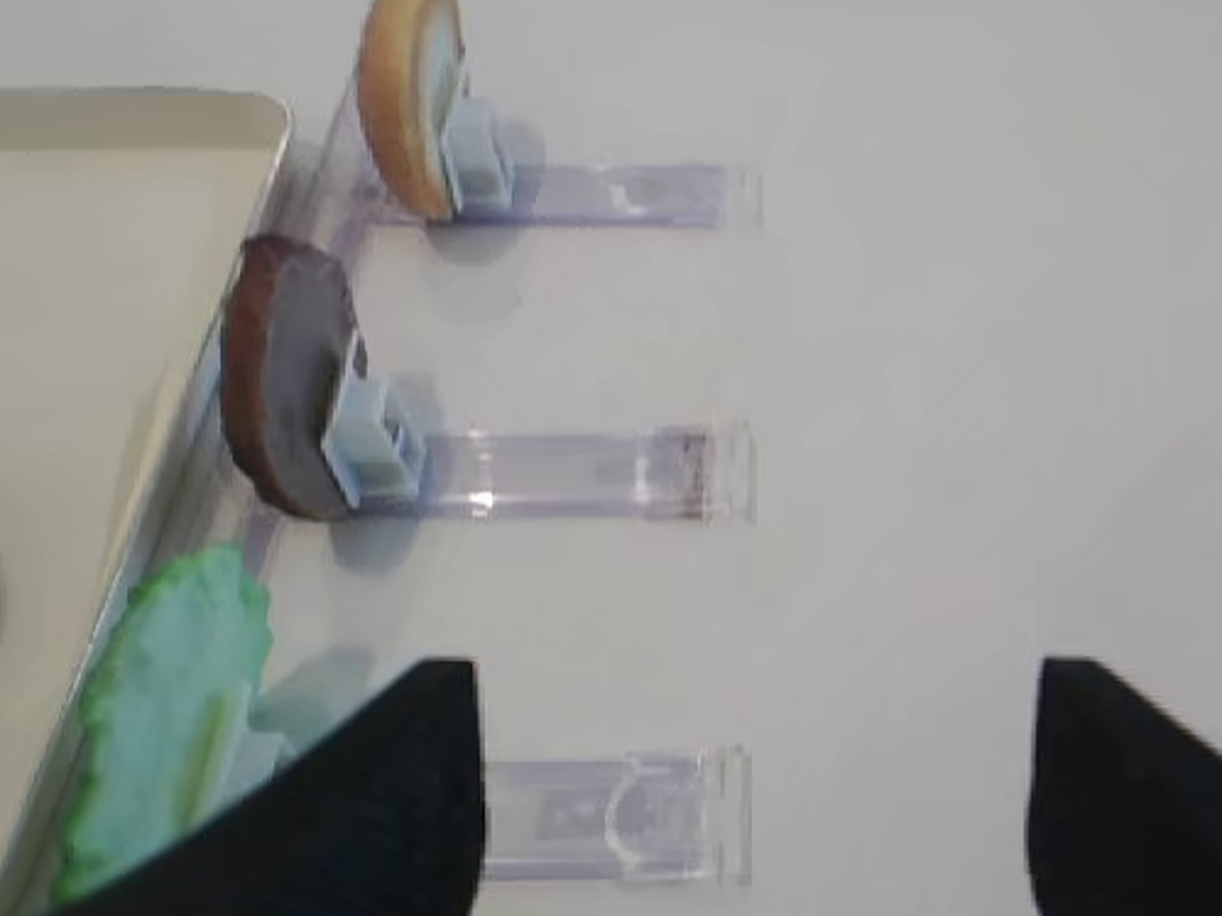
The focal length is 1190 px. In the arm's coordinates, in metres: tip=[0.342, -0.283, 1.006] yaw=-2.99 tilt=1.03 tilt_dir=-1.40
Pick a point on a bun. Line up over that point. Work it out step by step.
Bun: pixel (412, 37)
Going straight down, the gripper lands: below the image
Offset right in the image: about -0.128 m
Offset up in the image: about 0.338 m
Image right, in the arm's axes = (cos(yaw), sin(yaw)) = (cos(-2.99), sin(-2.99)) = (-0.989, -0.151)
Image up, in the arm's axes = (-sin(yaw), cos(yaw)) = (0.151, -0.989)
Move = offset right * image right + offset up * image up = -0.128 * (-0.989, -0.151) + 0.338 * (0.151, -0.989) = (0.178, -0.315) m
New position = tip + move = (0.342, -0.283) + (0.178, -0.315) = (0.520, -0.598) m
Length of the move = sqrt(0.178^2 + (-0.315)^2) = 0.362 m
Lined up before moving (within 0.02 m)? 0.362 >= 0.02, so no
